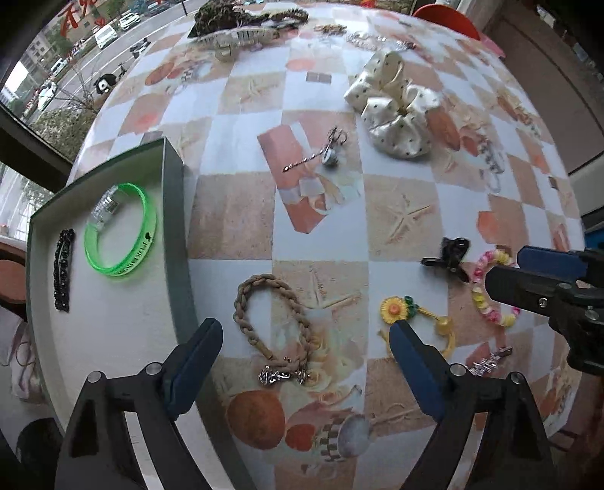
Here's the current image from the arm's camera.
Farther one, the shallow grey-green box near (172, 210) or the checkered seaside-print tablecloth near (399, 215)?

the checkered seaside-print tablecloth

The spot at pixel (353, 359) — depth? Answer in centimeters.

around 14.1 cm

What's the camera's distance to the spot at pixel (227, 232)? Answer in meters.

around 0.155 m

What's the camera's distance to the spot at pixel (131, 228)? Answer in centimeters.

around 14.9 cm

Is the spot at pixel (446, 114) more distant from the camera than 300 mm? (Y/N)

N

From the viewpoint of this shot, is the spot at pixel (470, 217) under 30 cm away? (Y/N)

Y

